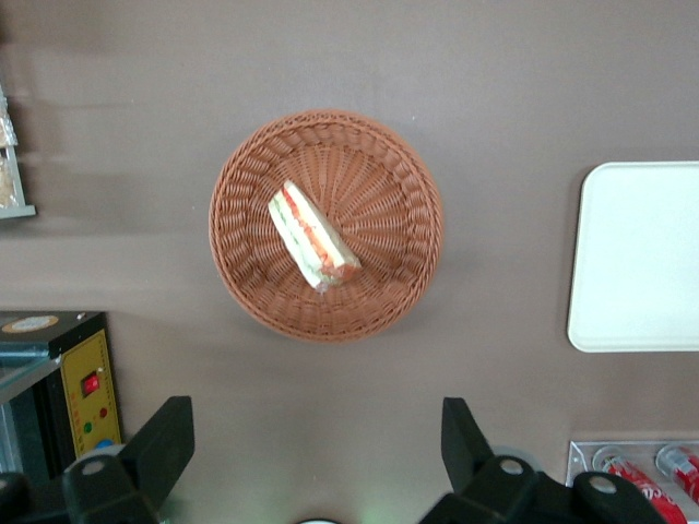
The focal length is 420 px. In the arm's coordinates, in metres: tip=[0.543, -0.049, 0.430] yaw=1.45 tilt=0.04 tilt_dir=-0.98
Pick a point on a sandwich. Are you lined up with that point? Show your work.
Sandwich: pixel (326, 262)
Where the gripper would land: (347, 259)
Gap right in the image ≈ -0.024 m
Gap up in the image ≈ 0.000 m
Image right, in the arm's axes = (cos(yaw), sin(yaw)) = (cos(1.45), sin(1.45)) = (0.121, 0.993)
Image up, in the arm's axes = (-sin(yaw), cos(yaw)) = (-0.993, 0.121)
Move = gap right × image right + gap up × image up = -0.024 × (0.121, 0.993) + 0.000 × (-0.993, 0.121) = (-0.003, -0.024) m
Goal = tip + move = (0.543, -0.049) + (-0.003, -0.024) = (0.540, -0.073) m
Length of the move = √((-0.003)² + (-0.024)²) = 0.024 m
Lined up (within 0.02 m)? 0.024 ≥ 0.02, so no
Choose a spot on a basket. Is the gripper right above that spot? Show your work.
Basket: pixel (372, 186)
Where the gripper would land: (347, 259)
Gap right in the image ≈ 0.031 m
Gap up in the image ≈ 0.082 m
Image right, in the arm's axes = (cos(yaw), sin(yaw)) = (cos(1.45), sin(1.45)) = (0.121, 0.993)
Image up, in the arm's axes = (-sin(yaw), cos(yaw)) = (-0.993, 0.121)
Move = gap right × image right + gap up × image up = 0.031 × (0.121, 0.993) + 0.082 × (-0.993, 0.121) = (-0.078, 0.041) m
Goal = tip + move = (0.543, -0.049) + (-0.078, 0.041) = (0.465, -0.008) m
Length of the move = √((-0.078)² + 0.041²) = 0.088 m
Lined up (within 0.02 m)? 0.088 ≥ 0.02, so no
